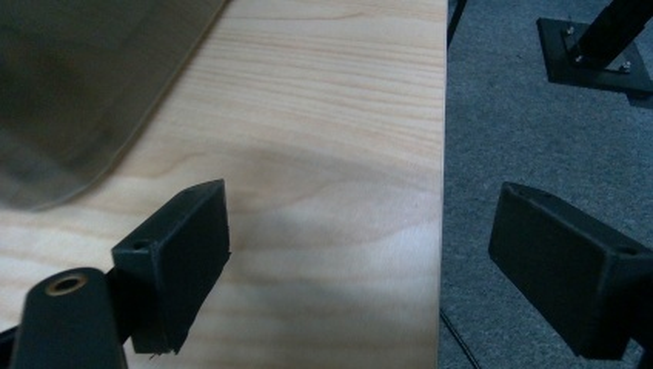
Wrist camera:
Ranking point <516, 36> and point <351, 323> by depth, the farther comes out as point <516, 36>.
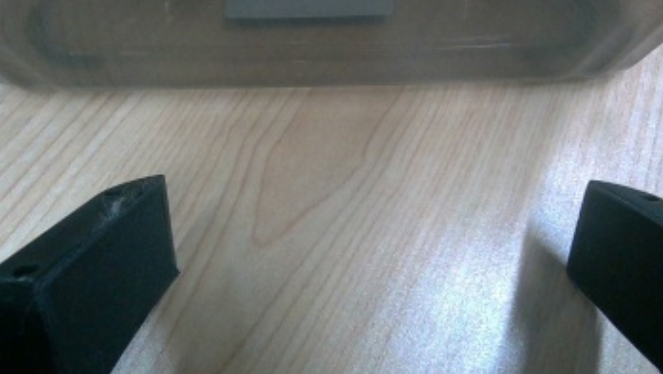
Ranking point <331, 300> and point <591, 76> by depth, the farther comes out as point <591, 76>.
